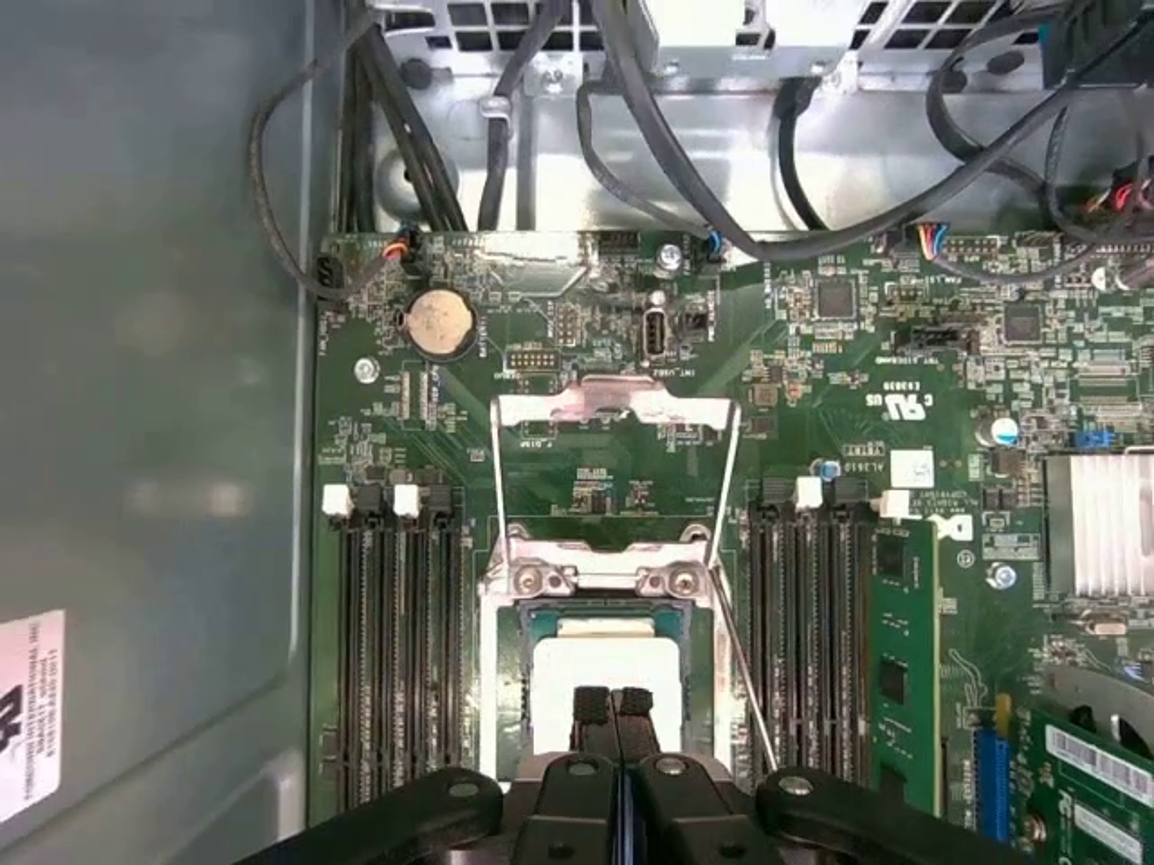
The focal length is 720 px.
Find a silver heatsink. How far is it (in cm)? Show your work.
Location: (1100, 494)
Opposite edges: (1099, 455), (1099, 597)
Apparent span = 597 - 455 = 142 px
Real span ≈ 4.2 cm
Distance from the camera = focal length * real span / apparent span = 720 * 4.2 / 142 = 21.3 cm
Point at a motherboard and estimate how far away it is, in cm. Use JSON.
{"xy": [583, 431], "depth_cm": 22.1}
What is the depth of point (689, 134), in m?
0.24
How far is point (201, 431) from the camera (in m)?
0.16
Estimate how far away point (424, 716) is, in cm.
21.5
